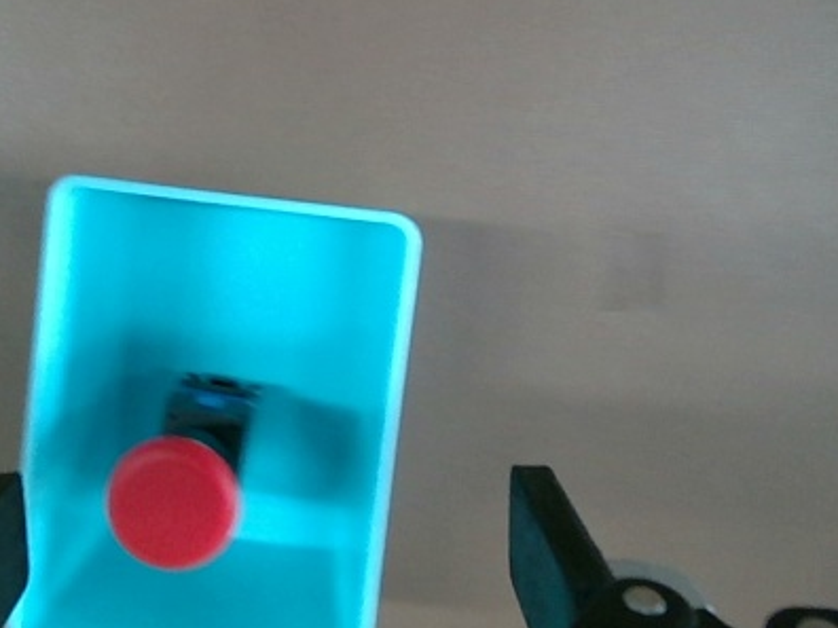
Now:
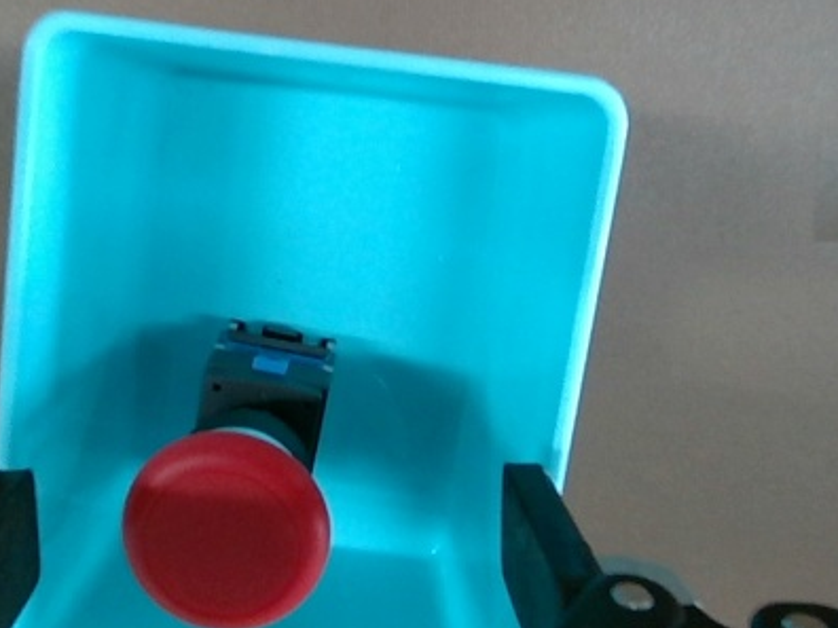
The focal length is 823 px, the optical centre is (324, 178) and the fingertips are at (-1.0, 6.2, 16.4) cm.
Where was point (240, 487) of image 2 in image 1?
[180, 473]
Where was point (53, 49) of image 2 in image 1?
[67, 197]
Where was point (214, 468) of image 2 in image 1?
[164, 460]
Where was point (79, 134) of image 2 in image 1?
[83, 249]
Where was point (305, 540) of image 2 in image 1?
[223, 507]
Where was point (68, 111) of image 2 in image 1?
[76, 235]
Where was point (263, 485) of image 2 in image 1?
[196, 471]
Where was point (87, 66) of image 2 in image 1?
[90, 206]
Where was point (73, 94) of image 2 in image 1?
[80, 225]
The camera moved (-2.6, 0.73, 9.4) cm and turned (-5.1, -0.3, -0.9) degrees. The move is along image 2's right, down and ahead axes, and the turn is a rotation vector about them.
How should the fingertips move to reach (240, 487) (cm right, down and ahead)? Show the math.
Match in image 1: (180, 473)
Lens distortion: small
Corrected for the turn = (180, 473) rotated by (5.1, 0.3, 0.9) degrees = (184, 390)
Parallax in y = 390 − 487 = -97 px
Pixels from centre = 390 − 178 = 212 px
Depth = (focal length × move down − pixels from centre × move ahead) / parallax = (823 × 0.73 − 212 × 9.4) / (-97) = (600.79 − 1992.8) / (-97) = -1392.01 / (-97) = 14.4 cm
Right of the camera = (x − centre x) × depth / focal length = (240 − 324) × 14.4 / 823 = -1.5 cm
Down from the camera = (y − centre y) × depth / focal length = (487 − 178) × 14.4 / 823 = 5.4 cm
From the fingertips = (right, down, depth) − fingertips = (-1.5, 5.4, 14.4) − (-1.0, 6.2, 16.4) = (-0.5, -0.8, -2.0) cm
Is that point where the fingertips would close? maybe
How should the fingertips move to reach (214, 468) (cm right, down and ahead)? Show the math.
Match in image 1: (164, 460)
Lens distortion: small
Corrected for the turn = (164, 460) rotated by (5.1, 0.3, 0.9) degrees = (169, 378)
Parallax in y = 378 − 468 = -90 px
Pixels from centre = 378 − 178 = 200 px
Depth = (focal length × move down − pixels from centre × move ahead) / parallax = (823 × 0.73 − 200 × 9.4) / (-90) = (600.79 − 1880) / (-90) = -1279.21 / (-90) = 14.2 cm
Right of the camera = (x − centre x) × depth / focal length = (214 − 324) × 14.2 / 823 = -1.9 cm
Down from the camera = (y − centre y) × depth / focal length = (468 − 178) × 14.2 / 823 = 5.0 cm
From the fingertips = (right, down, depth) − fingertips = (-1.9, 5.0, 14.2) − (-1.0, 6.2, 16.4) = (-0.9, -1.2, -2.2) cm
Is that point where the fingertips would close? maybe
